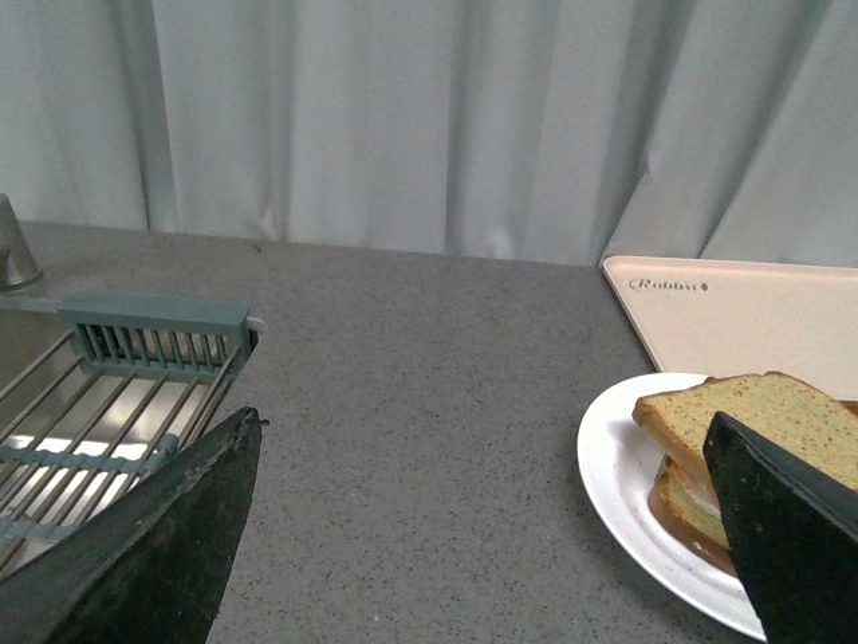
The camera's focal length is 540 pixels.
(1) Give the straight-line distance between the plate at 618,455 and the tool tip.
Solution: 33.2 centimetres
